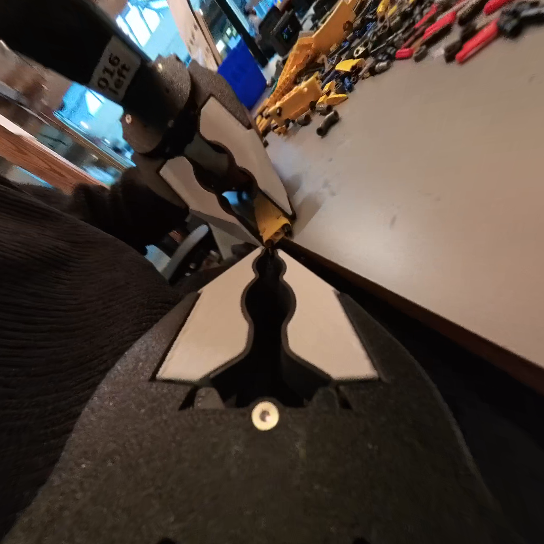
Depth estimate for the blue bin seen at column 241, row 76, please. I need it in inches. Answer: 20.8in
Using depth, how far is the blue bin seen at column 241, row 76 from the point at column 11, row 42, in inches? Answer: 21.4in
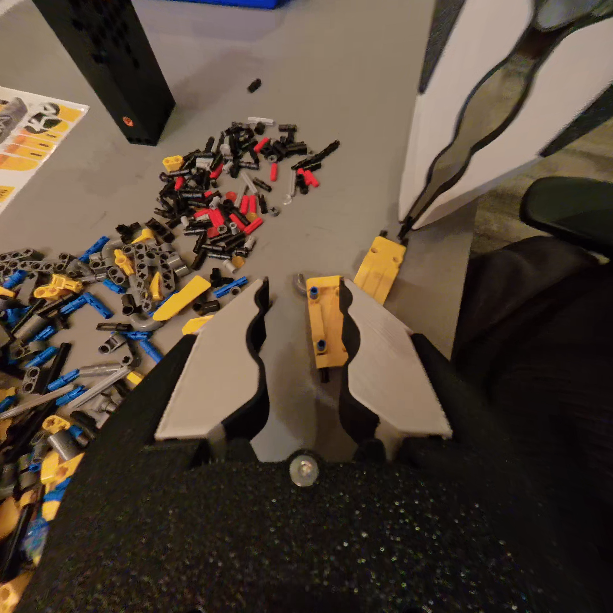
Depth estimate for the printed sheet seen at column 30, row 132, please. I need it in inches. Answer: 9.0in
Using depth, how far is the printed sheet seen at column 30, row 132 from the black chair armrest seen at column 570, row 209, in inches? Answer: 21.1in
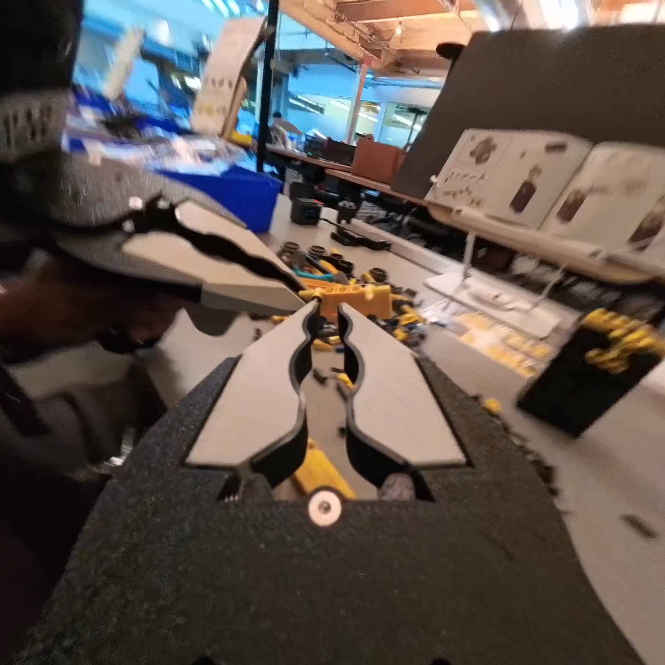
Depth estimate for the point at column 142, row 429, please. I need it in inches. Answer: 10.5in
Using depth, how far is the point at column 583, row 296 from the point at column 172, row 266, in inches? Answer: 191.0in
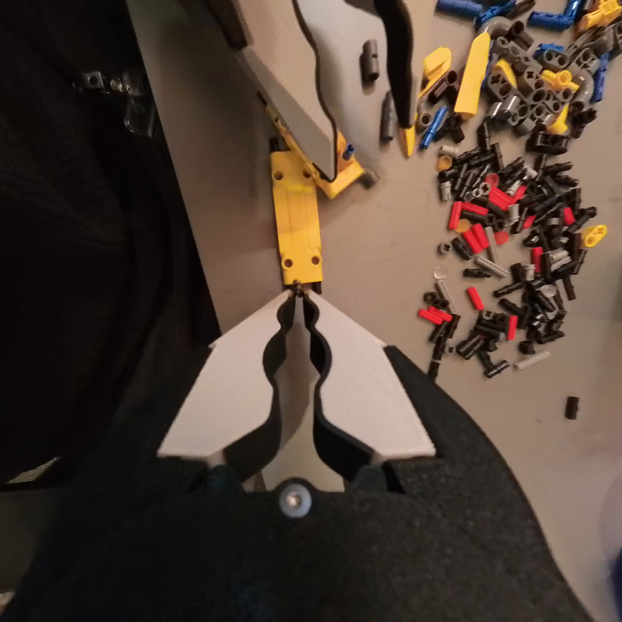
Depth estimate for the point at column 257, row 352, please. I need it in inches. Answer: 3.6in
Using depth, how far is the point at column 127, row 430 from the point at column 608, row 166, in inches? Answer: 11.4in
